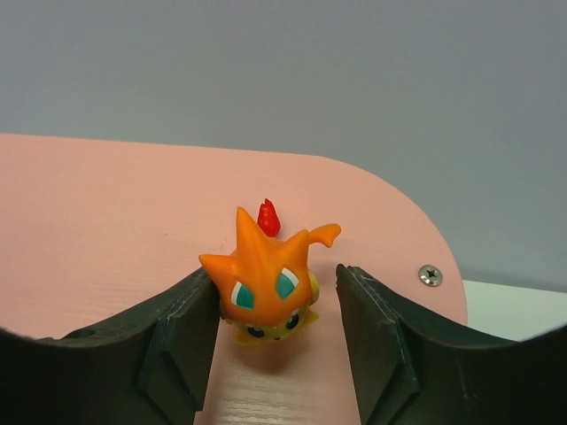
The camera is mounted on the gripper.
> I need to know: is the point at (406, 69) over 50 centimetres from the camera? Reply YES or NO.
NO
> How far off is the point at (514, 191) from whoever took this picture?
The camera is 45.0 centimetres from the point at (514, 191).
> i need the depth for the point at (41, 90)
Approximately 45.5 centimetres.
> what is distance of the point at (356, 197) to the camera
Its depth is about 21.5 centimetres.
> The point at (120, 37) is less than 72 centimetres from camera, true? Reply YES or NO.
YES
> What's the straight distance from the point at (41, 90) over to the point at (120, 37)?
Looks like 16.4 centimetres.
